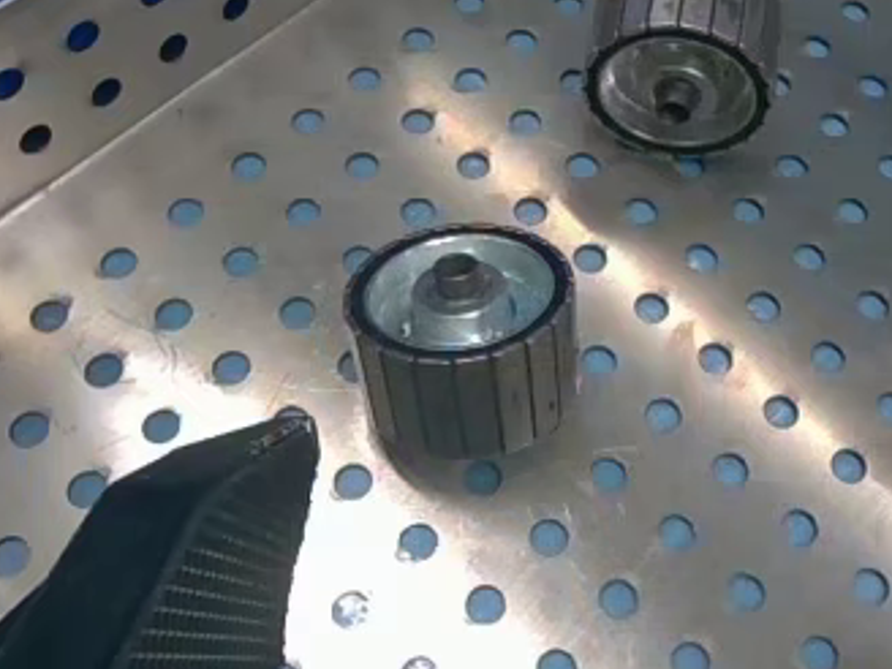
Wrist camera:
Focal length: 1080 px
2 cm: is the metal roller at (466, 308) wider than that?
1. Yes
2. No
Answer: 1. Yes
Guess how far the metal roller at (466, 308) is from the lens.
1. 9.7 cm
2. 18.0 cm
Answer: 2. 18.0 cm
